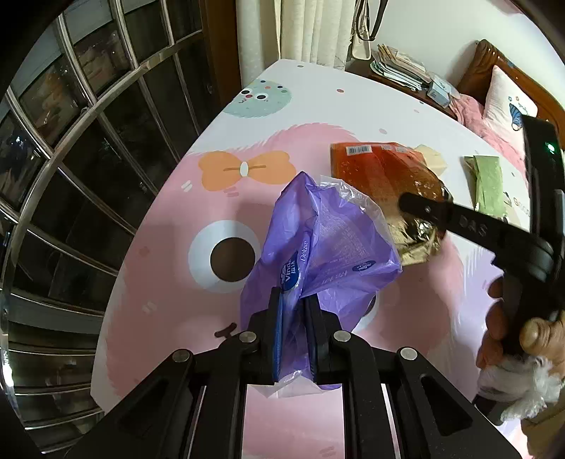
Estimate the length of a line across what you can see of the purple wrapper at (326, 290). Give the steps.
Real span: about 7.8 cm
Opposite edges: (265, 238), (360, 319)
Apparent span = sqrt((360 - 265)^2 + (319 - 238)^2) = 125 px
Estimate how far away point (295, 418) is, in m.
0.141
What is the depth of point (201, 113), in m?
0.564
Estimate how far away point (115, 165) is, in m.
0.353
